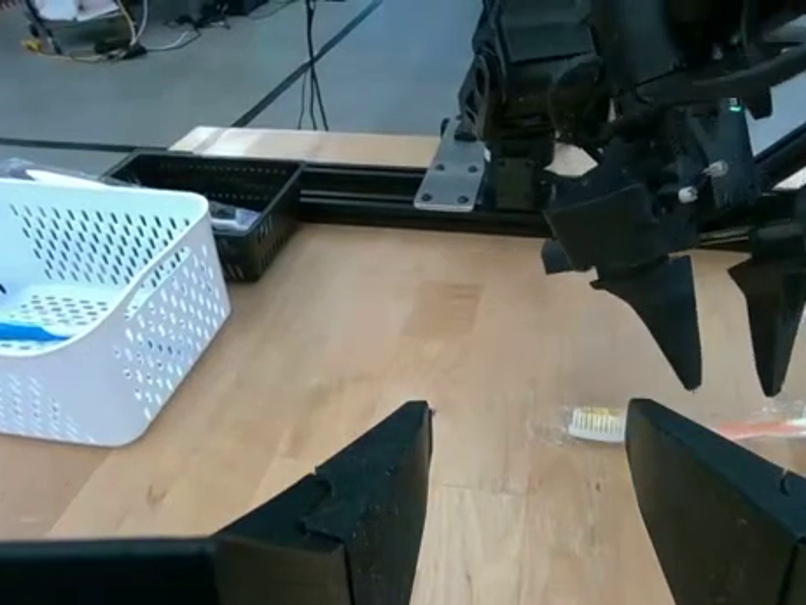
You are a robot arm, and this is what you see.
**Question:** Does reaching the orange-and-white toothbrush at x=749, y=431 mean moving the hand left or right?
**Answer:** right

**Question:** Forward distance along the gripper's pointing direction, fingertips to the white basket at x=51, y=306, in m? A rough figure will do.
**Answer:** 0.28 m

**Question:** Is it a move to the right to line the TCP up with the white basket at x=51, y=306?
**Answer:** no

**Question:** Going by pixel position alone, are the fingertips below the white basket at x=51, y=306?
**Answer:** yes

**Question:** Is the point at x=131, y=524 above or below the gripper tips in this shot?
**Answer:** below

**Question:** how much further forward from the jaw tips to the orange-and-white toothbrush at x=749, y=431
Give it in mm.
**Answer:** 179 mm

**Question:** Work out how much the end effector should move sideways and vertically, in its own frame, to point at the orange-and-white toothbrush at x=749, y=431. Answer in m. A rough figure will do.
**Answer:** right: 0.14 m and down: 0.11 m

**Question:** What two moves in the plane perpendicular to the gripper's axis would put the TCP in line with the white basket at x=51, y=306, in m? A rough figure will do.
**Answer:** left: 0.31 m and down: 0.07 m

